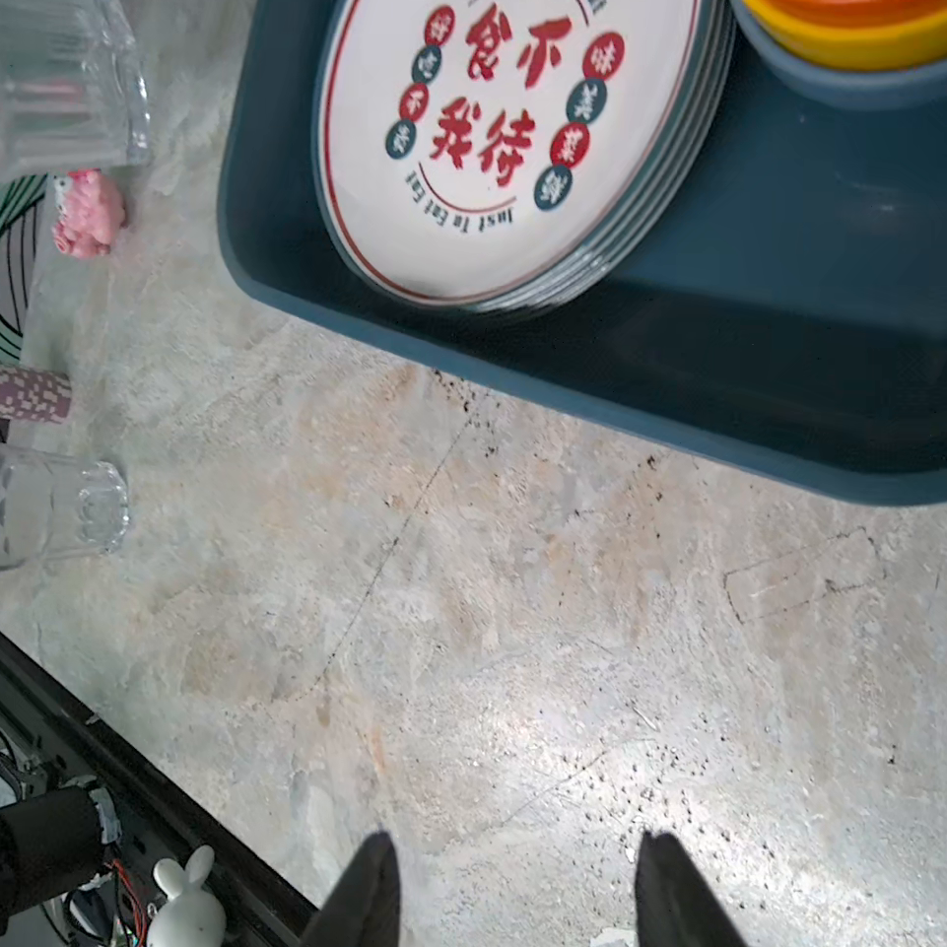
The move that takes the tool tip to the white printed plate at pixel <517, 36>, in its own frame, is 0.5 cm right, 12.1 cm up and 27.6 cm forward.
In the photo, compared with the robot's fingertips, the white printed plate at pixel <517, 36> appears higher.
